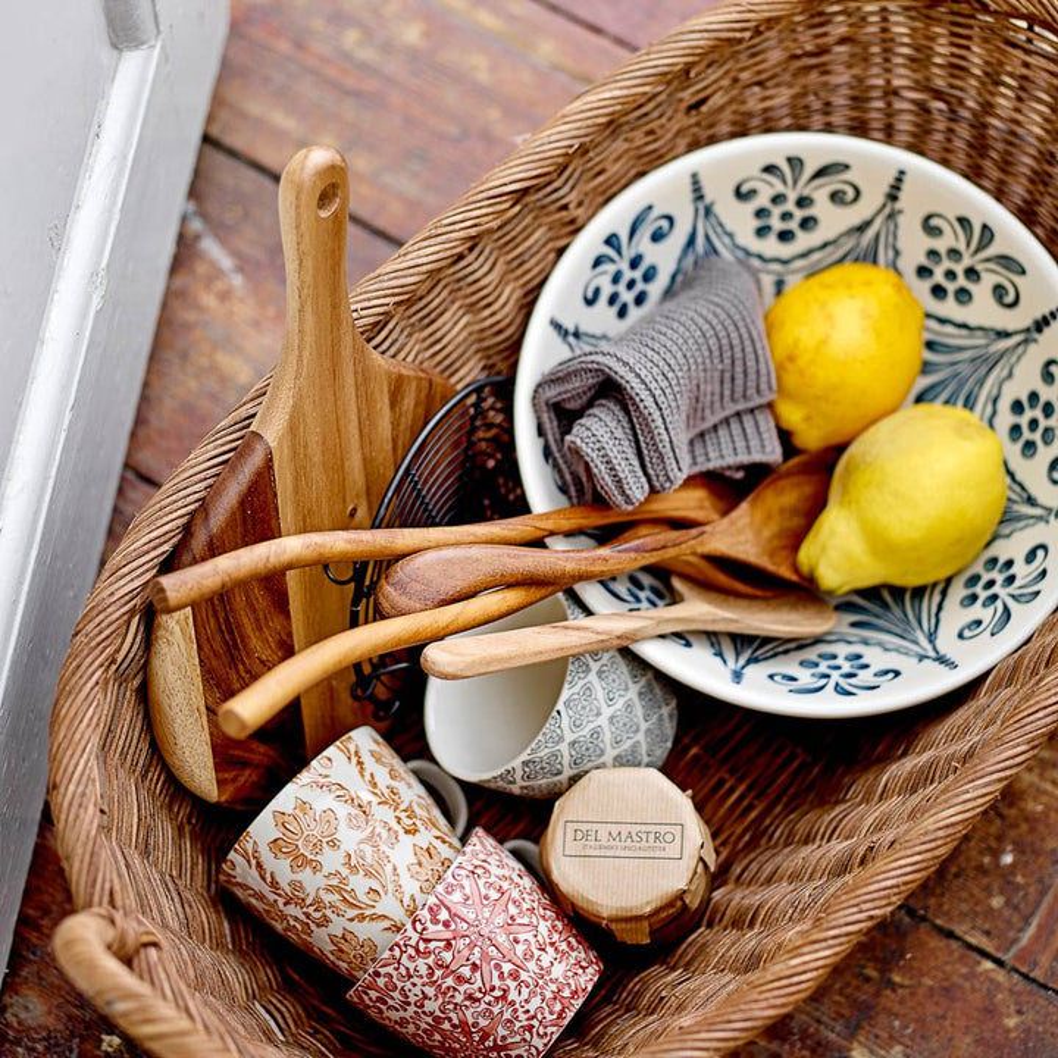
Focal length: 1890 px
From the camera's viewpoint, the farther of the spot at pixel 432,175 and the wooden serving spoon at 418,540 is the spot at pixel 432,175.
The range from the camera to the black wire basket at 437,497 is 0.976 metres.
Of the gray patterned mug at 550,716 and the spot at pixel 438,75, the one sitting further away is the spot at pixel 438,75.
